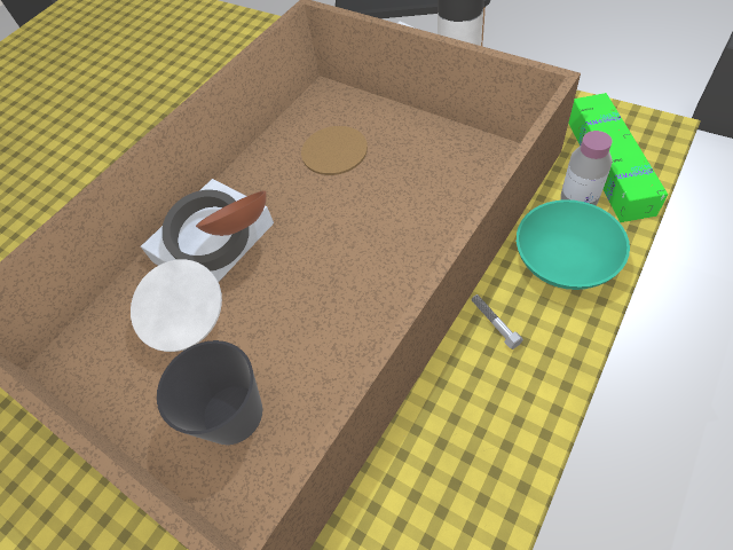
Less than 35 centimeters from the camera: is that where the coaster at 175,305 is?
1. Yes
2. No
2
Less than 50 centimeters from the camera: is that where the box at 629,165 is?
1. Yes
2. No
2
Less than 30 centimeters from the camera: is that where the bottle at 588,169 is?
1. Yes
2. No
2
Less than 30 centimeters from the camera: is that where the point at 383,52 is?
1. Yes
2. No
2
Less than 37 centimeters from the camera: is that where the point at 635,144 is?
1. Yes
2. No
2
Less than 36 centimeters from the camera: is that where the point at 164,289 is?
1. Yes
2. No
2
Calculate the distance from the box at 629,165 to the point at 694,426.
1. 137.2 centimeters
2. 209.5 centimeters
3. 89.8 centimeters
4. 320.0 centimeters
3
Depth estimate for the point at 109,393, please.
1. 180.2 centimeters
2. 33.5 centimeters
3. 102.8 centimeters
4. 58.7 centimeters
4
